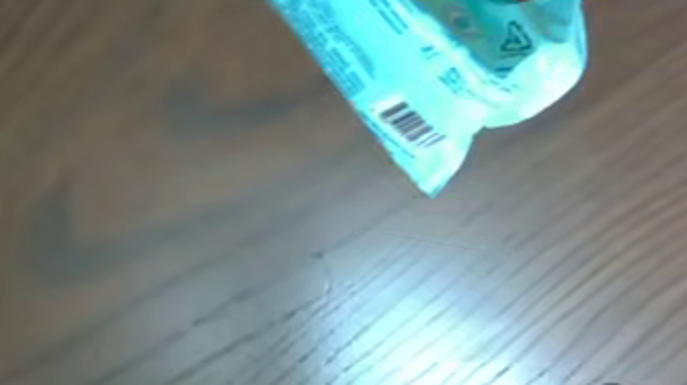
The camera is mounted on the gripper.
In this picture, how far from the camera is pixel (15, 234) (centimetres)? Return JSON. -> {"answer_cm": 23.9}
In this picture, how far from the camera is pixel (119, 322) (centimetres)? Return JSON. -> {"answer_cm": 25.1}
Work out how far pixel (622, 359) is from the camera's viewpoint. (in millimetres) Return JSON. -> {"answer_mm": 265}
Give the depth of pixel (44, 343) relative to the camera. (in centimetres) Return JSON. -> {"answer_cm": 25.2}
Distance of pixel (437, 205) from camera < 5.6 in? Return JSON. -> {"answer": false}
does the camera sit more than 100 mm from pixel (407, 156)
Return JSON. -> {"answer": true}
